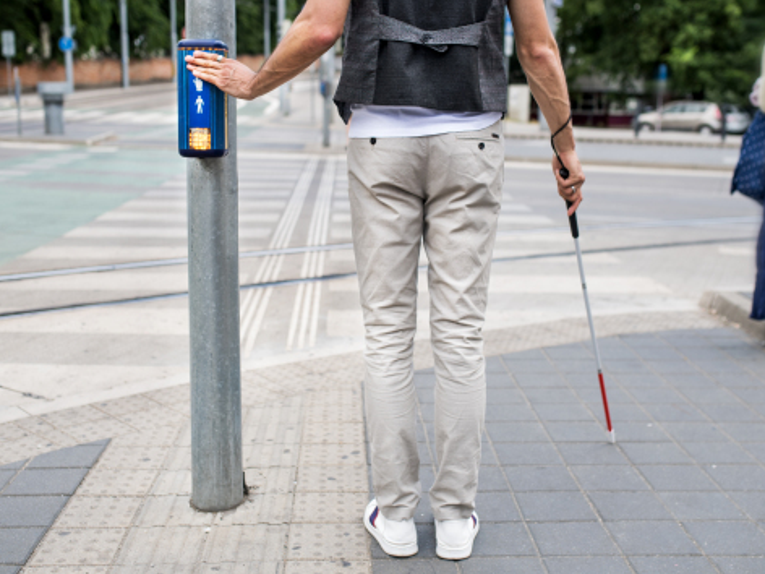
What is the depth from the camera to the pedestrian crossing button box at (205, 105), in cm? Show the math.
Edge pixels: (202, 39), (201, 157)
True span across the view ≈ 33.2 cm
Apparent span = √((202 - 201)² + (157 - 39)²) = 118 px
Focal length ≈ 870 px
Depth = focal length · true span / apparent span = 870 · 33.2 / 118 = 244.8 cm
